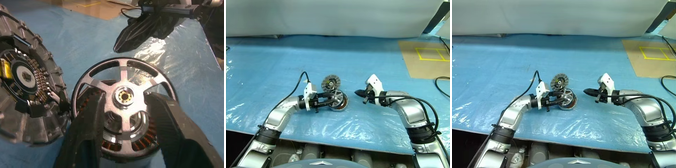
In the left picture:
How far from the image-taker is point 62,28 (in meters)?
0.352

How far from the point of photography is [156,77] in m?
0.110

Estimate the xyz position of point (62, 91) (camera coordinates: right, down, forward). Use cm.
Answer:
(-4.3, 0.5, 12.1)

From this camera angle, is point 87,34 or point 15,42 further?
point 87,34

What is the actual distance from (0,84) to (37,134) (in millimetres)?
32

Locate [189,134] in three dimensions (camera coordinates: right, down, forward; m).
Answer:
(0.035, 0.022, 0.061)

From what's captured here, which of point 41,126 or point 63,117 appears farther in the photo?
point 63,117

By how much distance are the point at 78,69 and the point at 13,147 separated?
0.443 feet

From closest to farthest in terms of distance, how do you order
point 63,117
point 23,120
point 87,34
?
point 23,120
point 63,117
point 87,34

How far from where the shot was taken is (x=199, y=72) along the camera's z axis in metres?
0.282

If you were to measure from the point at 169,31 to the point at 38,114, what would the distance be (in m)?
0.194

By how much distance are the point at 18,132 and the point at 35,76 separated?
4.8 cm

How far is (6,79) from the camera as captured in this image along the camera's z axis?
73 mm

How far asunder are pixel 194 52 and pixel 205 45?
11.1 centimetres

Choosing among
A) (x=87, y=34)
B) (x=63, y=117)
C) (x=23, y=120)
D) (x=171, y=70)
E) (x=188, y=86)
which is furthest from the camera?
(x=87, y=34)

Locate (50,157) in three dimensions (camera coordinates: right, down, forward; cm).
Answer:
(-5.3, 6.2, 11.8)

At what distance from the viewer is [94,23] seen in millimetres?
417

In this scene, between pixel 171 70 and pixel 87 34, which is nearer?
pixel 171 70

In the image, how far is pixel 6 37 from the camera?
3.28 inches

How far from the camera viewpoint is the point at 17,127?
6.4 centimetres

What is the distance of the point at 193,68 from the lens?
0.956ft

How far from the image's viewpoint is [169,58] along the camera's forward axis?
0.308 m

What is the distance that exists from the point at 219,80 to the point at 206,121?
0.134 m
